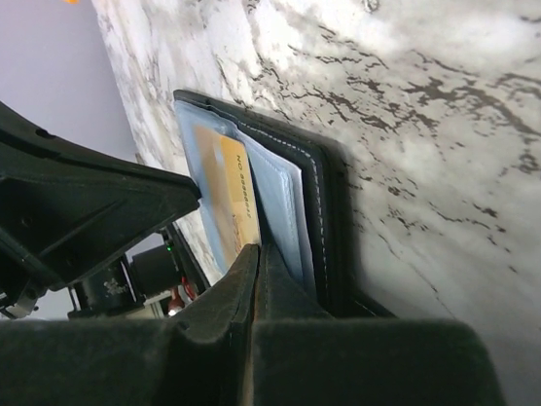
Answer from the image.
Determine whether the spot at pixel (x=14, y=66) is positioned farther from the camera than the spot at pixel (x=353, y=53). (yes/no) -> Yes.
Determine whether the spot at pixel (x=7, y=301) is positioned farther from the camera than the spot at pixel (x=306, y=4). (yes/no) -> Yes.
Could you work out the distance between the spot at pixel (x=7, y=301) and the spot at pixel (x=315, y=55)? Reply in plain English. -> The segment joining the spot at pixel (x=7, y=301) and the spot at pixel (x=315, y=55) has a length of 18.1 cm.
